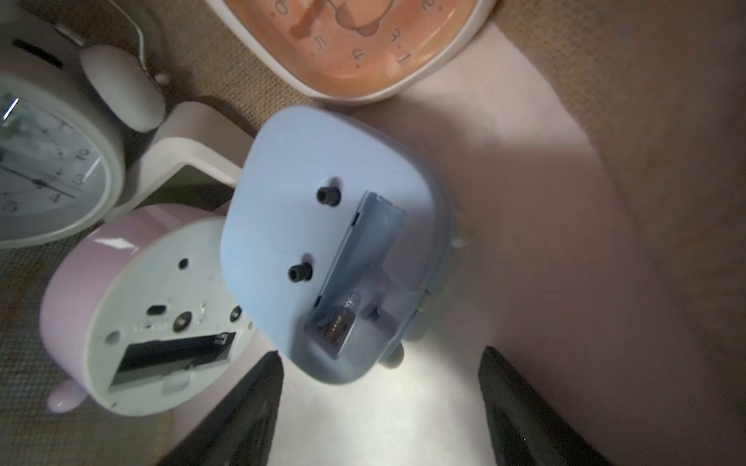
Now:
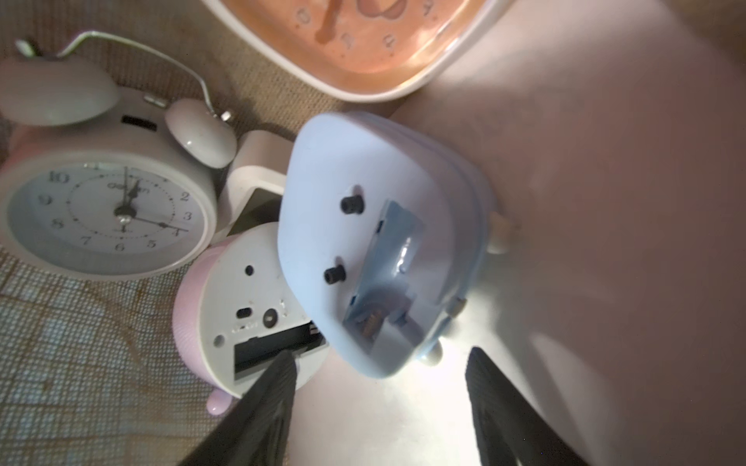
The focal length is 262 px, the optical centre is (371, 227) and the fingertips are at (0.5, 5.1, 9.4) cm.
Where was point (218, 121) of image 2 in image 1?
[150, 80]
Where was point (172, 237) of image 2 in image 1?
[47, 203]
